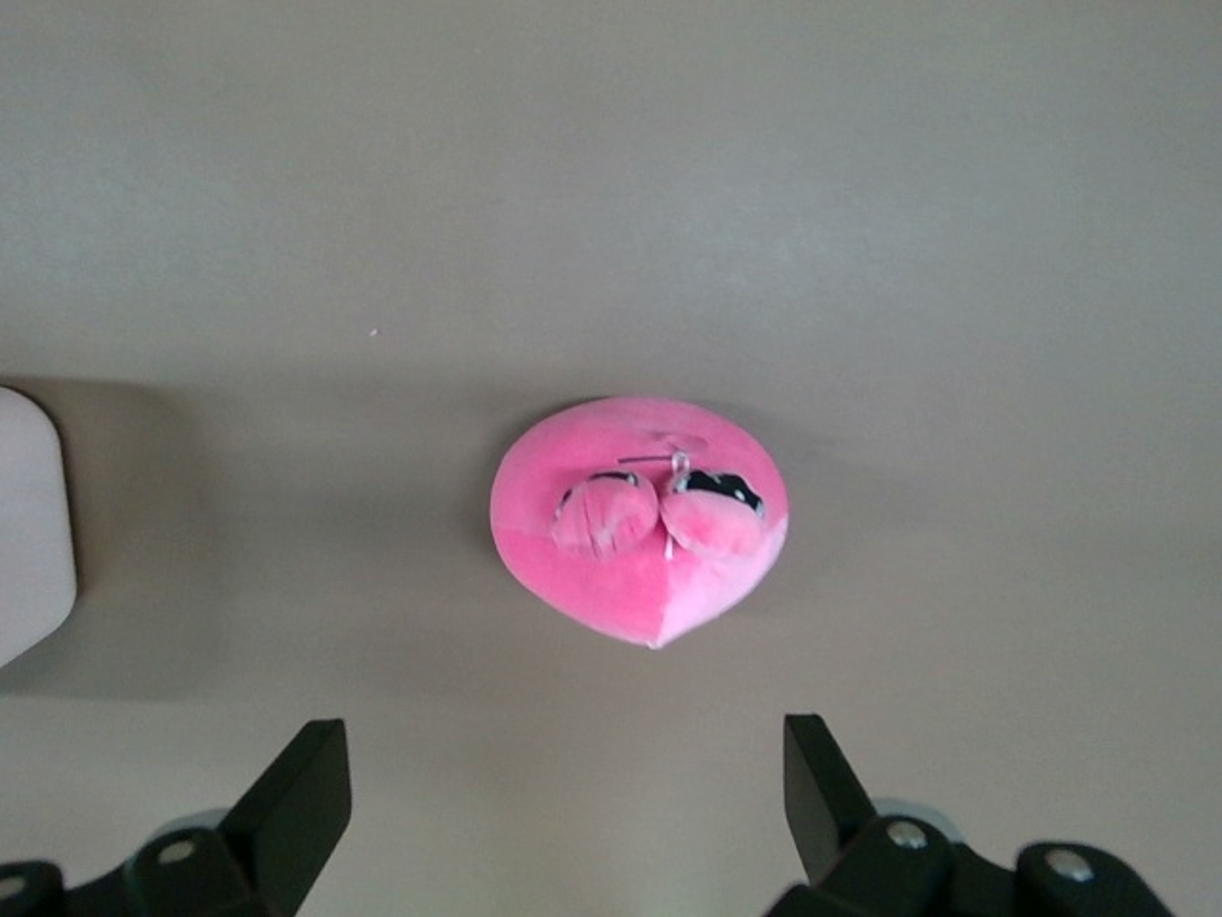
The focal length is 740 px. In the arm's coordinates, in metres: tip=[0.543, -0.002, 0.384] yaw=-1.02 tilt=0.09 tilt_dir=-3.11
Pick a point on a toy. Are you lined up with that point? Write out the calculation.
Toy: pixel (638, 522)
Going straight down, the gripper lands at: (607, 507)
Gap right in the picture ~ 0.015 m
Gap up in the picture ~ -0.009 m
Picture right, in the arm's axes = (cos(yaw), sin(yaw)) = (cos(-1.02), sin(-1.02)) = (0.523, -0.852)
Picture up, in the arm's axes = (-sin(yaw), cos(yaw)) = (0.852, 0.523)
Move = gap right * picture right + gap up * picture up = 0.015 * (0.523, -0.852) + (-0.009) * (0.852, 0.523) = (0.000, -0.017) m
Goal = tip + move = (0.543, -0.002) + (0.000, -0.017) = (0.543, -0.019) m
Distance to move = sqrt(0.000**2 + (-0.017)**2) = 0.017 m
Lined up (within 0.02 m)? 0.017 < 0.02, so yes
